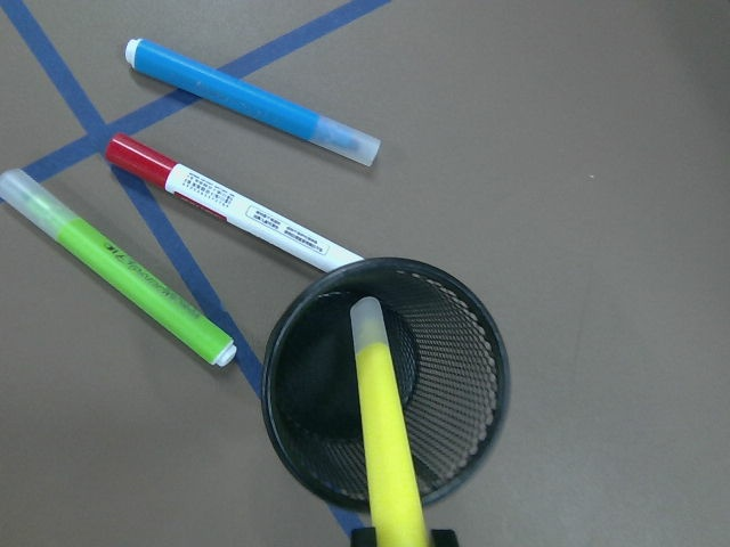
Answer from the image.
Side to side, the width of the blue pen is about 0.6 in.
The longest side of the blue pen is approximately 5.2 in.
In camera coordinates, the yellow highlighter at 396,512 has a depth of 6.0 in.
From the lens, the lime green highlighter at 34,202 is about 9.6 in away.
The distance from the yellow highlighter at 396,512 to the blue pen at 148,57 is 9.2 in.
